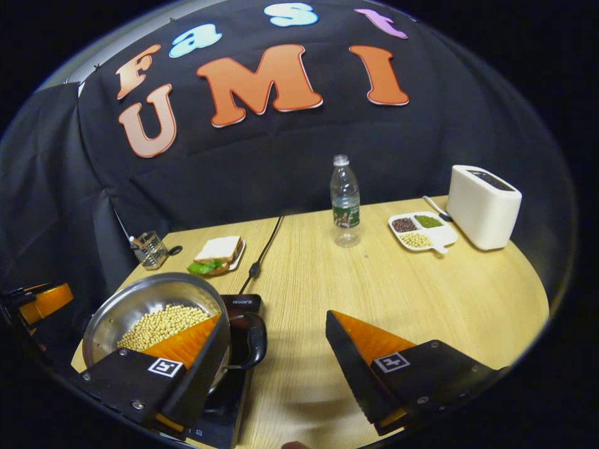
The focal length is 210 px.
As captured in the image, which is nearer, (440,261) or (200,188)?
(440,261)

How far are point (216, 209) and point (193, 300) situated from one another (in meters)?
0.52

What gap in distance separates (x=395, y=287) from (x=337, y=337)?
0.26 m

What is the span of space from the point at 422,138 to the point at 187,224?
0.98 meters

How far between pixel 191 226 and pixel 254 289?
0.52 m

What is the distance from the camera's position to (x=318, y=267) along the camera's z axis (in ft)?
1.35

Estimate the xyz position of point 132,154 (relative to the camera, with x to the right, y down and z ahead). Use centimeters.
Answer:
(-63.4, -32.4, 52.6)

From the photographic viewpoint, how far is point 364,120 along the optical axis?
0.53 m

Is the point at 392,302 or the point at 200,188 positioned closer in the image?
the point at 392,302

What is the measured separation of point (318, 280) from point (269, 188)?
0.41m

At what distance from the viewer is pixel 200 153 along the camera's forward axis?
0.58 meters

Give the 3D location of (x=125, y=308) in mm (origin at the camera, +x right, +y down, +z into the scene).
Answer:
(-273, 154, 199)

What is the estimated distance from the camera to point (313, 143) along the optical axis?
580mm

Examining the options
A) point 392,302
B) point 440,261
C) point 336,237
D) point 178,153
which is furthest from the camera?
point 178,153

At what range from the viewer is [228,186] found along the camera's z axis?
0.65m

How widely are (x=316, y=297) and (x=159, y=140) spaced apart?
2.418 feet

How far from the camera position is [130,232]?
2.107 ft

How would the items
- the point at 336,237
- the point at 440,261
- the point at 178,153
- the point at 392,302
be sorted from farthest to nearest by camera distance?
the point at 178,153, the point at 336,237, the point at 440,261, the point at 392,302

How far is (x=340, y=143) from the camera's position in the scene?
1.892ft

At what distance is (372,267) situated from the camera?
15.01 inches

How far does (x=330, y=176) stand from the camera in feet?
2.09

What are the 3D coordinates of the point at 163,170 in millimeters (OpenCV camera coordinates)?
(-498, -236, 591)

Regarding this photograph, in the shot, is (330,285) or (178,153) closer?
(330,285)
